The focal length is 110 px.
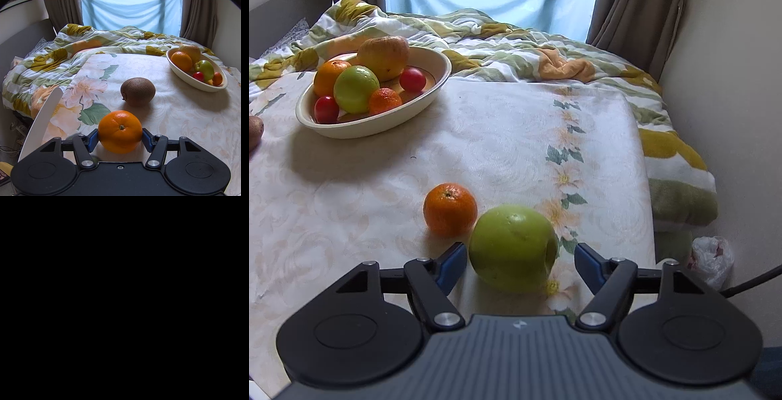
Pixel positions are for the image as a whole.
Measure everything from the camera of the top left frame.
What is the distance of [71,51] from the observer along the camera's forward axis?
28.94 inches

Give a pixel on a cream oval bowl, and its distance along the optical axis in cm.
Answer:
(196, 82), 19.2 cm

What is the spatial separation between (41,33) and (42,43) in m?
0.17

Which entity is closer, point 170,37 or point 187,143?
point 187,143

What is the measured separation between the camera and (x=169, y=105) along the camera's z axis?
0.20m

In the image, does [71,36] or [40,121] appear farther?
[71,36]

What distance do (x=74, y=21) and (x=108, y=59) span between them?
4.223 ft

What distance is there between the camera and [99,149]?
0.503 ft

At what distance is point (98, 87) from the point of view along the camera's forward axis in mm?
235

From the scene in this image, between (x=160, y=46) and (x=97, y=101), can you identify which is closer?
(x=97, y=101)

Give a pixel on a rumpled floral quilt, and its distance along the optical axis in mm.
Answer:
[63,49], 718 mm

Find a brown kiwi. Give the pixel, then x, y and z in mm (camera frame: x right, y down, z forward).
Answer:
(138, 91), at (28, -22, 175)

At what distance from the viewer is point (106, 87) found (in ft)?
0.77

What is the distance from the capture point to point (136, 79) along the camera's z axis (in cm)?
18.7

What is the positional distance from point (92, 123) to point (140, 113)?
0.08 meters

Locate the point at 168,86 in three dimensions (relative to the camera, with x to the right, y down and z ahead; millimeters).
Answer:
(104, -41, 227)

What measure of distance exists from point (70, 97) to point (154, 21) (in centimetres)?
147.4

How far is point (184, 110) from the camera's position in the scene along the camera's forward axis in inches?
7.35

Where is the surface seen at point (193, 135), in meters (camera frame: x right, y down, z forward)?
(0.122, 0.049, 0.155)

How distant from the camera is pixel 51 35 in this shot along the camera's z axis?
1060 mm
